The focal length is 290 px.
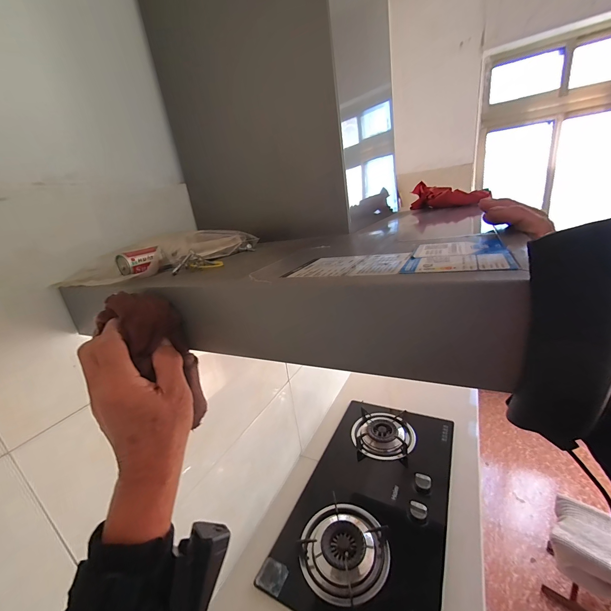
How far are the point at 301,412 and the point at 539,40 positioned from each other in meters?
2.17

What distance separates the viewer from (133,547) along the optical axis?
0.21 metres

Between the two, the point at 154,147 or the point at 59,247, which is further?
the point at 154,147

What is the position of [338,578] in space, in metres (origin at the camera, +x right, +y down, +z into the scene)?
(0.077, 0.649, 0.688)

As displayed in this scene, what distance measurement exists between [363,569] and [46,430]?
29.95 inches

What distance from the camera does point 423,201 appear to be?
72.0 cm

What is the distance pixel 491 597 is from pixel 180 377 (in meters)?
1.58

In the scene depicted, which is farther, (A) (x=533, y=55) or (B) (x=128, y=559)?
(A) (x=533, y=55)

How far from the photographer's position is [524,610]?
1.05 meters

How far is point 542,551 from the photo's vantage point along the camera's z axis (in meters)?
1.19

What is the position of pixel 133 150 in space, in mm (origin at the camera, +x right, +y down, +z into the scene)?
(-280, -252, 472)

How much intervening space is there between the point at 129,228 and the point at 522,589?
175.0cm

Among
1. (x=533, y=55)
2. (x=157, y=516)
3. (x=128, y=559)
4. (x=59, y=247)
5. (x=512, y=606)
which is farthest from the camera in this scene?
(x=533, y=55)

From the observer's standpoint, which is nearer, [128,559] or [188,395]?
[128,559]

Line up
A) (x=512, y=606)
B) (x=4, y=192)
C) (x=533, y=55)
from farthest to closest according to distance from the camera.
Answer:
1. (x=533, y=55)
2. (x=512, y=606)
3. (x=4, y=192)

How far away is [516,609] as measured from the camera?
1061 mm

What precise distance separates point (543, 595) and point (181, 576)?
5.090ft

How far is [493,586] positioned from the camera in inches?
44.71

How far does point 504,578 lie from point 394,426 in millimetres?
800

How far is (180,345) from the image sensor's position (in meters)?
0.29

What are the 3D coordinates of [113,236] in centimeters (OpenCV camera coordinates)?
(-30.3, -10.9, 45.7)

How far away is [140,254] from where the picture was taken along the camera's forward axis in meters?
0.36

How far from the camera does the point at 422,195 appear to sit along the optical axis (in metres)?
0.72
